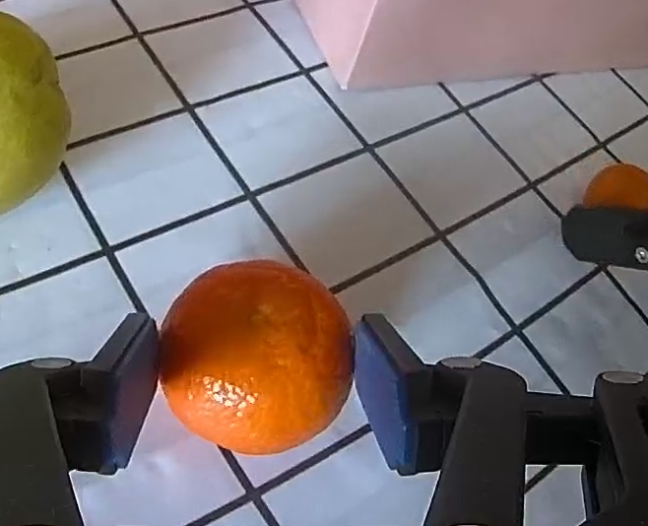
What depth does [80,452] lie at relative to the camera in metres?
0.099

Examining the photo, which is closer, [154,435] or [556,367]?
[154,435]

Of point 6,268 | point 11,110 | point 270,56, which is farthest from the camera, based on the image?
point 270,56

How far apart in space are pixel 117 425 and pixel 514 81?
0.783 feet

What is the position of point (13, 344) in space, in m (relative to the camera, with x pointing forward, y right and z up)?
(0.180, -0.080, -0.023)

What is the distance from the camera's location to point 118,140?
22.5 centimetres

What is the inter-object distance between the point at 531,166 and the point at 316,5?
0.333 ft

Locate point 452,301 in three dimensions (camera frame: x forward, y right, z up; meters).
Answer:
(0.224, 0.039, -0.012)

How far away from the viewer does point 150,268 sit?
0.204 metres

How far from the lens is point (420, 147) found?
0.256 m

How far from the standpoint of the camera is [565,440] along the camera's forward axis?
3.77 inches

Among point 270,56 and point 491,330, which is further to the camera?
point 270,56

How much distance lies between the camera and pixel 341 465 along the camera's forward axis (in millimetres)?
187

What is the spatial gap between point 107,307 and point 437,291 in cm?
9.8

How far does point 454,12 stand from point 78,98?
0.436 ft

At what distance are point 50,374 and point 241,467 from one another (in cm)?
9.3

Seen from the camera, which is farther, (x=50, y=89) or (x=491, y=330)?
(x=491, y=330)

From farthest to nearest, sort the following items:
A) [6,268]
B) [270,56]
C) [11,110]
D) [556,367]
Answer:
[270,56]
[556,367]
[6,268]
[11,110]

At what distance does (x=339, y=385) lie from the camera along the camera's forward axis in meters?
0.147

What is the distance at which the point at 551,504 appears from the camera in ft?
0.628

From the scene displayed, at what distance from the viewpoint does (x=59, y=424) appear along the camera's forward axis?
3.77 inches

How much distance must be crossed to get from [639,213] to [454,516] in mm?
160

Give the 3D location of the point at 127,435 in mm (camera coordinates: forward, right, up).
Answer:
(108, -29, -27)
